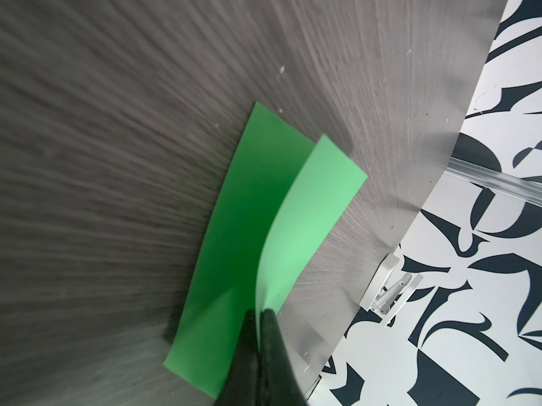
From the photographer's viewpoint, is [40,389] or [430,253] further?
[430,253]

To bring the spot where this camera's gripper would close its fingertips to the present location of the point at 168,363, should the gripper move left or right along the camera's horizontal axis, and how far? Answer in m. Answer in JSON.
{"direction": "left", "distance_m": 0.039}

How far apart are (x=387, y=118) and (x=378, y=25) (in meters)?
0.072

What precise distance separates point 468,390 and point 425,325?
0.458 ft

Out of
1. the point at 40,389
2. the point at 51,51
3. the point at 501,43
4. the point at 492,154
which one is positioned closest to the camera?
the point at 51,51

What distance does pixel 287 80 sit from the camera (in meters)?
0.079

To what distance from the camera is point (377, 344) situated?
697 mm

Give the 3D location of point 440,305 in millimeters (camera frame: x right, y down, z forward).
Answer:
(455, 258, 654)

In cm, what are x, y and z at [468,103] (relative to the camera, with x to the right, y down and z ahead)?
(34.8, -16.6, 41.8)

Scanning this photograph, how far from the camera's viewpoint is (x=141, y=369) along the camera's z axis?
9.4 centimetres

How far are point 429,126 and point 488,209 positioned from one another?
55.9 centimetres

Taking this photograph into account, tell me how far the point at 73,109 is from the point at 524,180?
0.892 metres

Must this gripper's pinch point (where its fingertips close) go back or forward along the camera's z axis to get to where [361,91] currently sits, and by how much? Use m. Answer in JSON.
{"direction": "forward", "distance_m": 0.025}

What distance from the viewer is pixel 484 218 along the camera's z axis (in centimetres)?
65.4

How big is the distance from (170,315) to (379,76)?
0.153 meters

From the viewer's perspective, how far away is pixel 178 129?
5.8 centimetres

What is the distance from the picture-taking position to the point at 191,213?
0.246ft

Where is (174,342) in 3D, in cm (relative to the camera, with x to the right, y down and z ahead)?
(-4.2, 5.7, 9.8)

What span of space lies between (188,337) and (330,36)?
4.99 inches

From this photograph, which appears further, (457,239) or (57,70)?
(457,239)

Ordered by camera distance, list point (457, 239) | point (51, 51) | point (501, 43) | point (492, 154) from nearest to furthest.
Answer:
1. point (51, 51)
2. point (501, 43)
3. point (492, 154)
4. point (457, 239)

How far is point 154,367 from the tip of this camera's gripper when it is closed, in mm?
49

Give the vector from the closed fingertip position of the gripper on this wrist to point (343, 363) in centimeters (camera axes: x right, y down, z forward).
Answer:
(22.6, 41.1, 63.1)

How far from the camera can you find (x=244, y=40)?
0.061 meters

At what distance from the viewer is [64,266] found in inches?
2.10

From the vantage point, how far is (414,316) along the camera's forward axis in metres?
0.675

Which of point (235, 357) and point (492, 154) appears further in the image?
point (492, 154)
